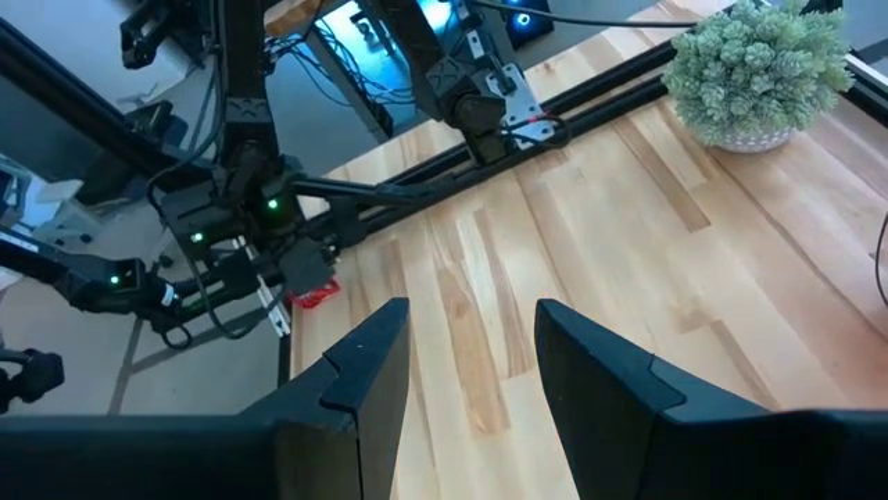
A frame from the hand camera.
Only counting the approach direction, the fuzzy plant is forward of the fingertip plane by 0.34 metres.
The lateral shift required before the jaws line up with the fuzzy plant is 0.27 metres right.
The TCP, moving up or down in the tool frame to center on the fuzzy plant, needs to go 0.06 metres up.
